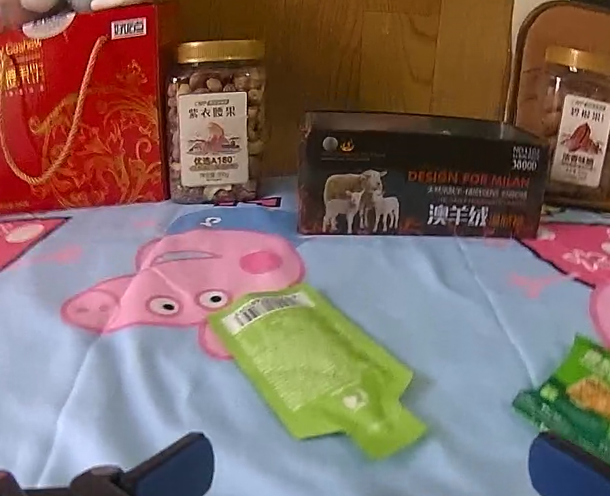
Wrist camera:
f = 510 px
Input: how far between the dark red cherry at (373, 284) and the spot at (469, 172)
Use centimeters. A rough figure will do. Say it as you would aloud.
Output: Not in this picture
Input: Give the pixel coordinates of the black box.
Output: (420, 186)
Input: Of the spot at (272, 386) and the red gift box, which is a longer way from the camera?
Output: The red gift box
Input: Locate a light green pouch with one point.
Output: (313, 368)
